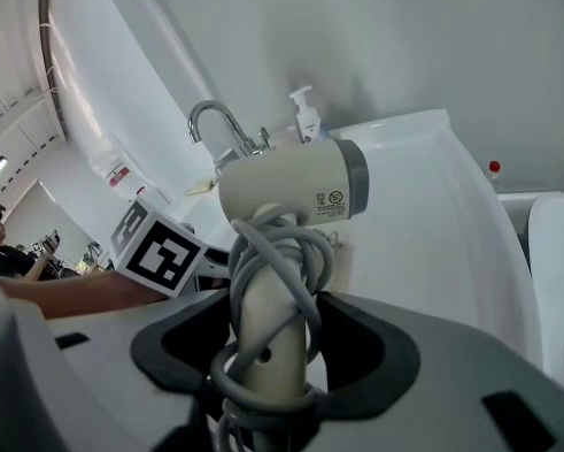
**Question:** depth of the surface at 429,206
Give it in m. Roughly is fine. Just the number.
**Answer:** 0.21

**Question:** At what distance from the camera does the handle at 275,313 appear, in m? Roughly is fine. Just the number.
**Answer:** 0.08

**Question:** Range to the surface at 236,288, in m? Roughly is fine. Just the number.
**Answer:** 0.09

**Question:** Please tell me the depth of the surface at 290,213 as seen from the camera. Give it in m. Roughly is fine. Just the number.
**Answer:** 0.10

**Question:** how much behind the surface at 250,106 is the surface at 117,182
Give it in m. Roughly is fine. Just the number.
**Answer:** 0.49

**Question:** What depth does the camera see the surface at 424,162 at, in m? Roughly is fine. Just the number.
**Answer:** 0.27

**Question:** how far between the handle at 275,313 and the surface at 259,276
Give it in m. Roughly is fine. Just the number.
**Answer:** 0.02

